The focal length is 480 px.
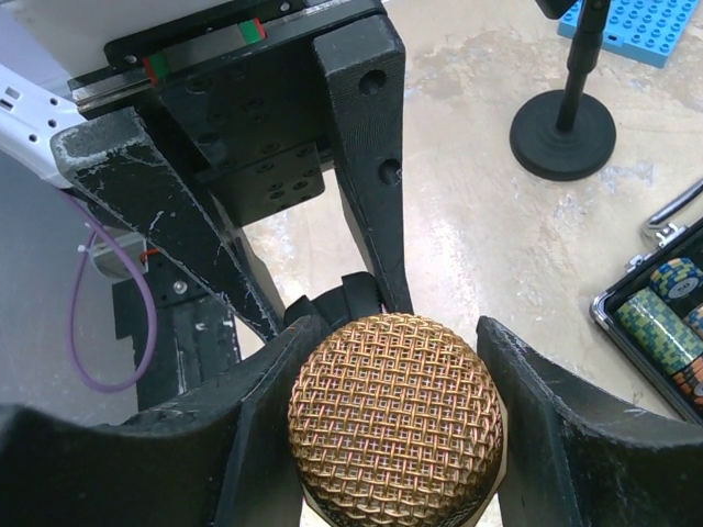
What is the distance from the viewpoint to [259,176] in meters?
0.171

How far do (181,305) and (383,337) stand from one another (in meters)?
0.471

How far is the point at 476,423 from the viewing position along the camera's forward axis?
9.0 cm

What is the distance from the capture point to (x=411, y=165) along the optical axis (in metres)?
0.532

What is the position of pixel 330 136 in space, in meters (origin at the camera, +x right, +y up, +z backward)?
(-0.006, 0.040, -0.151)

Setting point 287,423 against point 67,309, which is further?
point 67,309

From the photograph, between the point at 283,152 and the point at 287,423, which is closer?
the point at 287,423

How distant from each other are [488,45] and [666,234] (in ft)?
1.021

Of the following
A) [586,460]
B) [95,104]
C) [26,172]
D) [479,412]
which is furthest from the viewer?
[26,172]

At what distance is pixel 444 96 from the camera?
55.4 cm

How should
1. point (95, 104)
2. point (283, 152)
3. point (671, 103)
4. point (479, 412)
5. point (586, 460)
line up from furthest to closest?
point (671, 103)
point (283, 152)
point (95, 104)
point (479, 412)
point (586, 460)

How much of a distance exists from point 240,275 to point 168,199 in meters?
0.036

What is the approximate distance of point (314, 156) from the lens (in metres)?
0.174

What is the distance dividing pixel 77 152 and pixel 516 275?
1.356 ft

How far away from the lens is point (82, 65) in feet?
0.389

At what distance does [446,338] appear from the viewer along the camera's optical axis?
0.329 ft

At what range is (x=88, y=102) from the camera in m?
0.123

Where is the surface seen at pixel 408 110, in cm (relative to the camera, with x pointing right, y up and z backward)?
(6.7, 18.0, -55.9)

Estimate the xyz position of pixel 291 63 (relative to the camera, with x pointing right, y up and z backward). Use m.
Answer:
(-0.015, 0.052, -0.126)

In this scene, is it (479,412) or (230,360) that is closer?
(479,412)

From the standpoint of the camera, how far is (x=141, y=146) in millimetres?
117

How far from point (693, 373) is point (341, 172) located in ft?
1.171

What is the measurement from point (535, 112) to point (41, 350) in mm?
597
